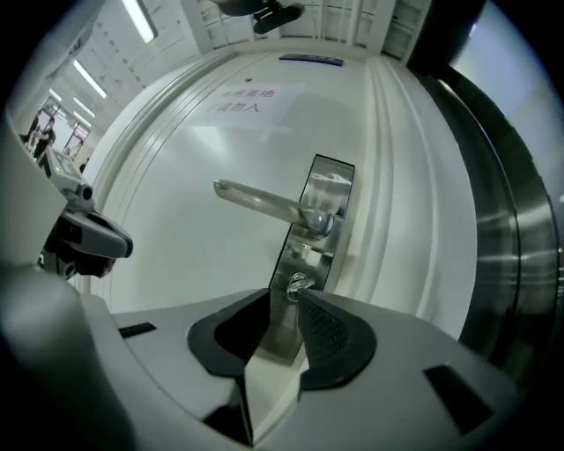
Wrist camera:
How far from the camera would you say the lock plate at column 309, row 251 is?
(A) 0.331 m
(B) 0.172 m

B

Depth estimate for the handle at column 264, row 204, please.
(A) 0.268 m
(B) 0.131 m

B

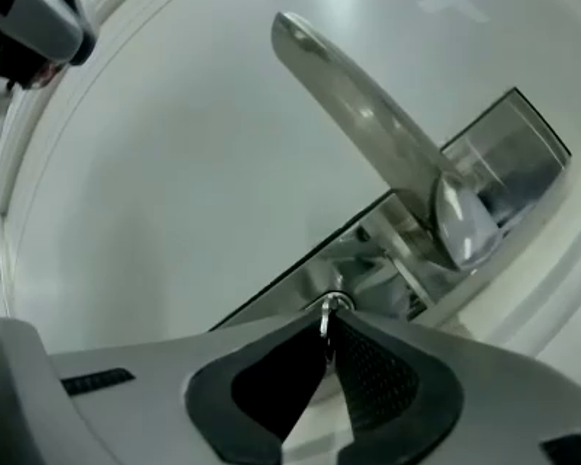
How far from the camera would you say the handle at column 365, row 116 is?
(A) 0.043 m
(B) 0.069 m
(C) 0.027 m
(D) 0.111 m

B

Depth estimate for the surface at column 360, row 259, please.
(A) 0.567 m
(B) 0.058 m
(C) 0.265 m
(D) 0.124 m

D

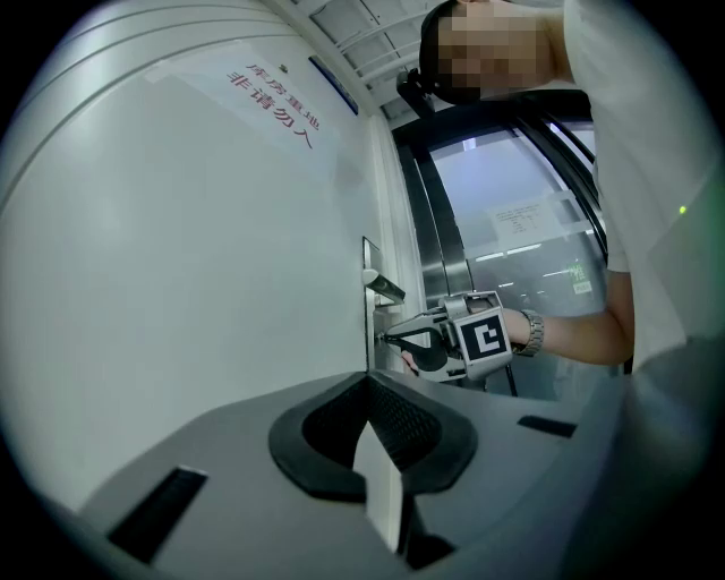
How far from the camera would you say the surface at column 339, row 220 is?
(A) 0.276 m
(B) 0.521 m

A

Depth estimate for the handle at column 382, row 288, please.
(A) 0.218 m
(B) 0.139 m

A

